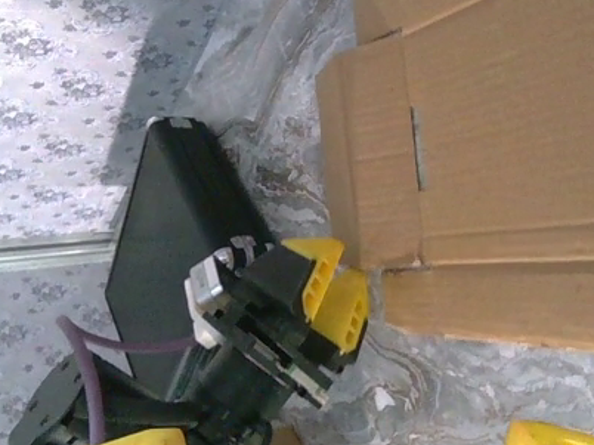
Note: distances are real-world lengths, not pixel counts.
How long would a straight line from the spot at (299,178) to the spot at (176,379) be? Answer in a sentence.
=> The spot at (299,178) and the spot at (176,379) sit about 26 cm from each other.
Less than 100 cm from the camera: is that where the spot at (176,379) is?
=> Yes.
Guess how far the spot at (265,178) is from the lens. Answer in a sentence.
=> The spot at (265,178) has a depth from the camera of 55 cm.
Along the viewing direction, how far away is the spot at (299,178)? Answer in a sentence.
=> The depth of the spot at (299,178) is 51 cm.
